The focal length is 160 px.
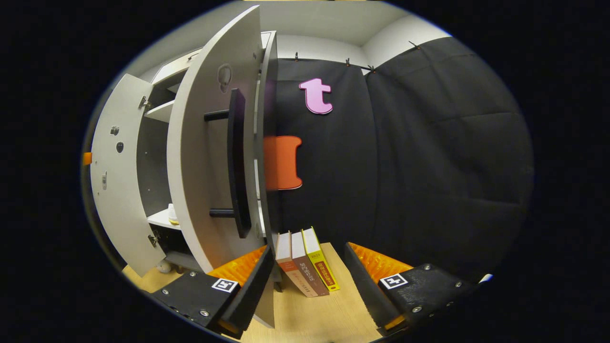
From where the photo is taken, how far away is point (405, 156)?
2.042ft

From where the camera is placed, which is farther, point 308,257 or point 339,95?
point 339,95

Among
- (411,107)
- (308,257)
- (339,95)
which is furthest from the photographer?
(339,95)

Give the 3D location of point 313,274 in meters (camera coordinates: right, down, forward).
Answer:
(0.019, 0.289, 0.315)

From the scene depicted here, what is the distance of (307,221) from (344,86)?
851mm

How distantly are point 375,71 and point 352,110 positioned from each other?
406 millimetres

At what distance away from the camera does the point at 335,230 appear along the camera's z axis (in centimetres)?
73.0

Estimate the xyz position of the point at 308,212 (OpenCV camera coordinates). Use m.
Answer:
(0.009, 0.201, 0.709)

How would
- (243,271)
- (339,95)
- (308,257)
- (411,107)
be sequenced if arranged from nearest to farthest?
(243,271) → (308,257) → (411,107) → (339,95)

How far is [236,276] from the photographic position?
3.13 inches

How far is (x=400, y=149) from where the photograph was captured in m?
0.645

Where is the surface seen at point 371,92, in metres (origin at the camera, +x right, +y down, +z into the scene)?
(0.397, -0.571, 0.734)

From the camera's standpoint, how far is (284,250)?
360 mm

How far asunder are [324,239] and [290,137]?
603 mm

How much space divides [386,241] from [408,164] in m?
0.494

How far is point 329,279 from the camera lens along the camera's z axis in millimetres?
328

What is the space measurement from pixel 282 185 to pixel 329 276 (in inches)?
18.95

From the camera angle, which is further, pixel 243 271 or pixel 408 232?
pixel 408 232

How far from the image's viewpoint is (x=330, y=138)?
2.317 feet

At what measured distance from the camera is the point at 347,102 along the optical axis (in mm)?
709

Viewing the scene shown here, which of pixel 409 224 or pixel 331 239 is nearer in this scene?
pixel 409 224

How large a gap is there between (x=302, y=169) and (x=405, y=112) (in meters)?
0.622

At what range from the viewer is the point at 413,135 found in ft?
1.871
